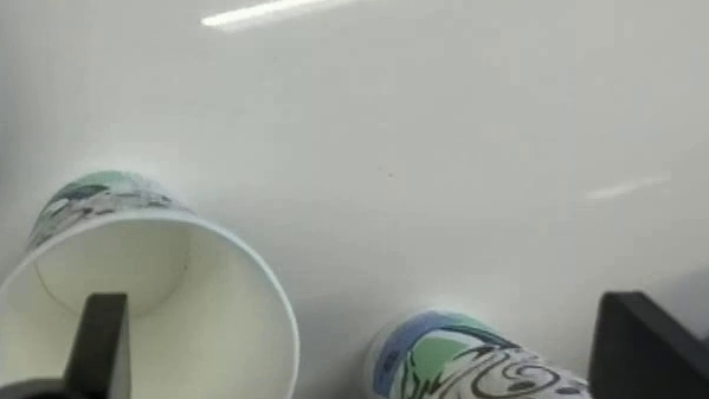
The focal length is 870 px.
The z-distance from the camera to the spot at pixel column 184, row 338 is 33 cm.
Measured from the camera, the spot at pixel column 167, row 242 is 33 cm away.
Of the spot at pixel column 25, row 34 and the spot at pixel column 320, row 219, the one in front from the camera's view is the spot at pixel column 25, row 34.
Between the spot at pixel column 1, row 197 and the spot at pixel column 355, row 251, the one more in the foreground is the spot at pixel column 1, row 197.
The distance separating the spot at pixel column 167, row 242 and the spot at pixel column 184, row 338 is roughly 4 cm.
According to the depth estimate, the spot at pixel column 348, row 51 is 34 cm from the camera.
